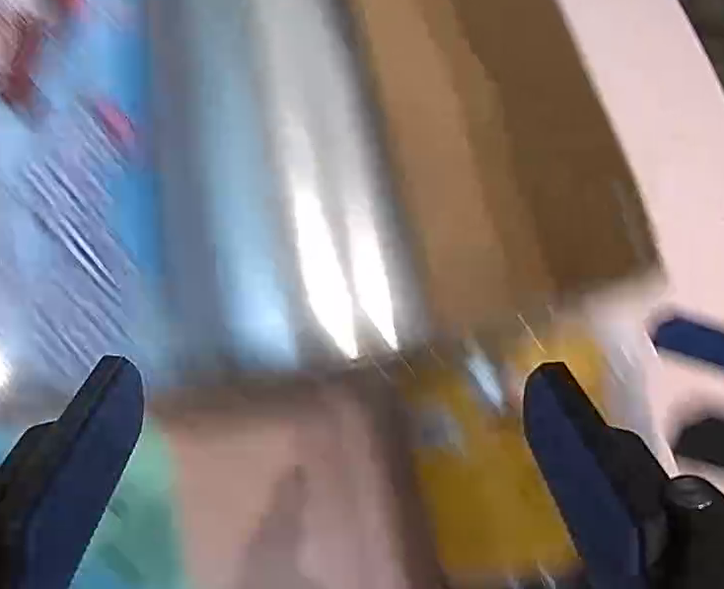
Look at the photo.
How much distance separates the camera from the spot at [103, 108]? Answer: Approximately 17.8 cm.
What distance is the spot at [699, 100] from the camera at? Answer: Approximately 63.0 cm.
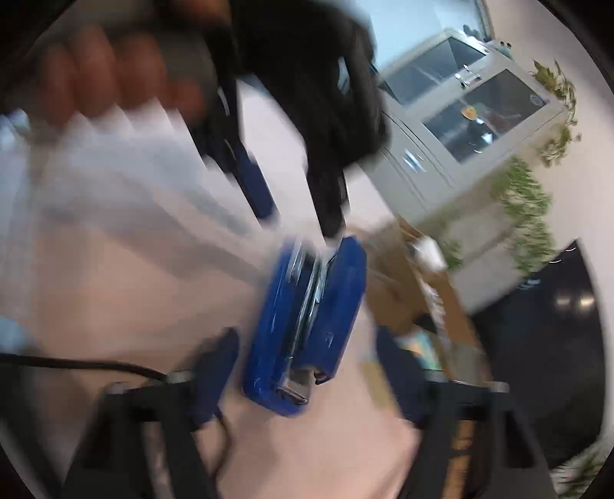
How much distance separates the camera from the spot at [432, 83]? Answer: Approximately 81.6 cm.
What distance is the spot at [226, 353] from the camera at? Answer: Approximately 9.1 cm.
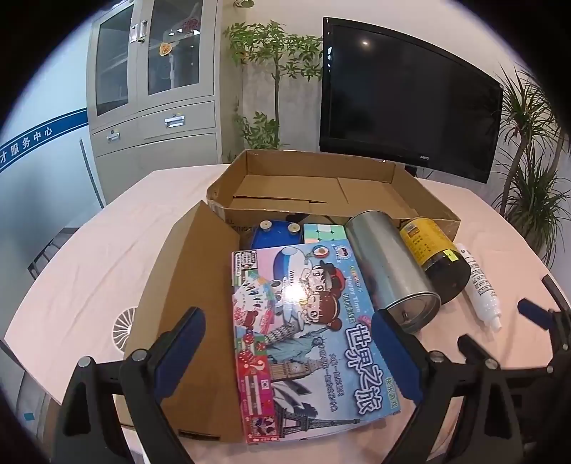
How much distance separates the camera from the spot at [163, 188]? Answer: Approximately 58.3 cm.
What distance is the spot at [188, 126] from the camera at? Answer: Approximately 82.1 cm.
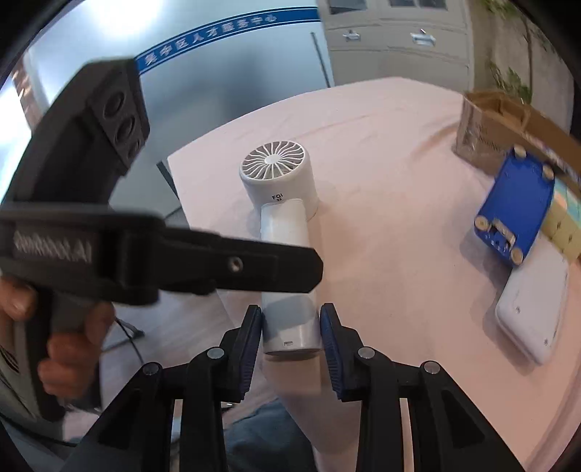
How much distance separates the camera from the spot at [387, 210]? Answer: Approximately 23.2 cm.
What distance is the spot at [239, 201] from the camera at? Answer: Approximately 27.7 cm.
